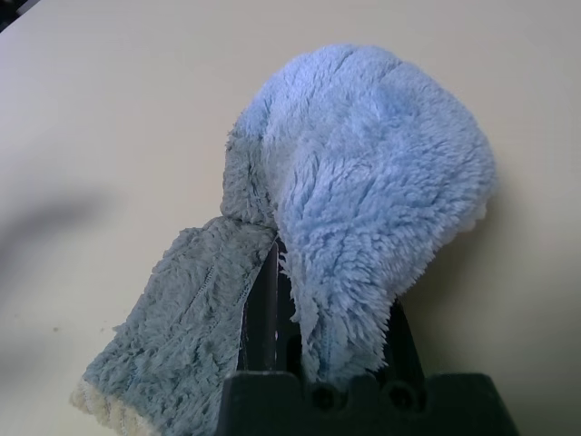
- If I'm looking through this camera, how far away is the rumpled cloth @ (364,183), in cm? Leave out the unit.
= 7.9
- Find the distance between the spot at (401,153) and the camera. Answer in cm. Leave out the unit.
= 8.1
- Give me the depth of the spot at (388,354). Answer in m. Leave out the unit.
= 0.076
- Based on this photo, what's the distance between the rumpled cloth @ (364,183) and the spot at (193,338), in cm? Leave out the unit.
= 6.4
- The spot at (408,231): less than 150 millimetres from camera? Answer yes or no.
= yes
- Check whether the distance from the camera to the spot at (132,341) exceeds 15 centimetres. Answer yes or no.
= no
